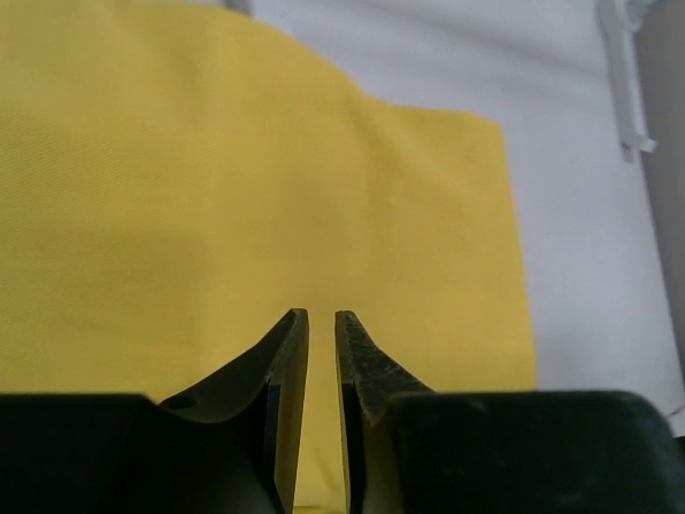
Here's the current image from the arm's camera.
The distance between the lens and pixel (272, 447) is 0.08 meters.
From pixel (129, 131) to pixel (274, 266) it is 0.10 meters.
Weighing pixel (464, 231) against pixel (328, 277) for camera distance, the nearer is pixel (328, 277).
Judging by eye, pixel (274, 266) is 0.24 meters from the camera.
In the real scene, pixel (229, 347) and pixel (464, 231) are separated by 0.19 meters, point to point.
Measured from the camera, the closer of pixel (129, 131) and pixel (603, 25) is pixel (129, 131).
The segment joining pixel (328, 277) and pixel (603, 25) has a length of 0.56 meters.
